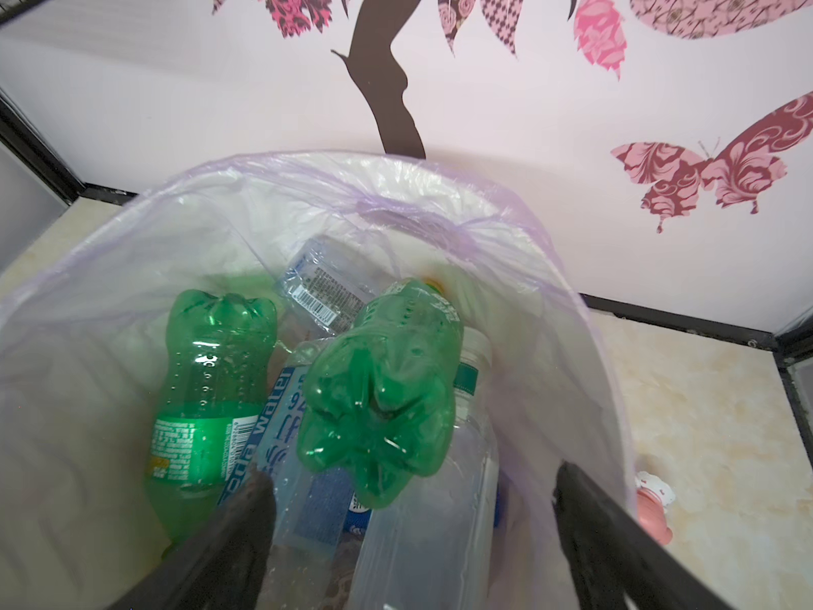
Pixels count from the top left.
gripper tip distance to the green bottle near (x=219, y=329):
17.9 cm
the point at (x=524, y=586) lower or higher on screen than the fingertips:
lower
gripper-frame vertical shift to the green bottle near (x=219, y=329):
2.9 cm down
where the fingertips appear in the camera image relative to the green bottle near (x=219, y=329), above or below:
below
